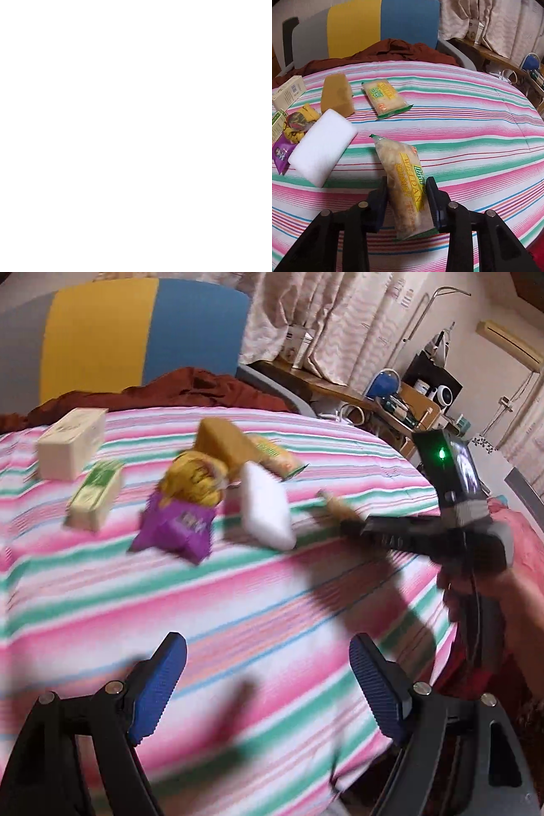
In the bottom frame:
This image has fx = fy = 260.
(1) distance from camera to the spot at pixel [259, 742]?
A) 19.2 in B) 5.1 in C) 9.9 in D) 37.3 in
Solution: B
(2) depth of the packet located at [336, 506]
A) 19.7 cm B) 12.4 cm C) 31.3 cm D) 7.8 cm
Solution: C
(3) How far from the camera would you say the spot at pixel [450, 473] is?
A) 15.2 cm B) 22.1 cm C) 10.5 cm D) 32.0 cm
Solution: A
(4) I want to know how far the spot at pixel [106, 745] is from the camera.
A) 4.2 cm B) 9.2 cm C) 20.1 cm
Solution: A
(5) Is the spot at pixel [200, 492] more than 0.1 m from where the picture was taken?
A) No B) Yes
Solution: B
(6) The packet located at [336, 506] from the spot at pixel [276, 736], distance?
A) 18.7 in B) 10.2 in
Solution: B
